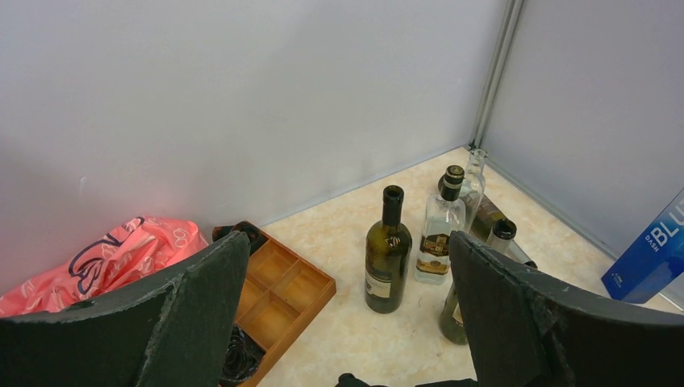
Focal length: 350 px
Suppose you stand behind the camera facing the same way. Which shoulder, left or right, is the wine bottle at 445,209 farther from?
left

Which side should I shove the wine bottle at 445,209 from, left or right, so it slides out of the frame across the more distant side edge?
right

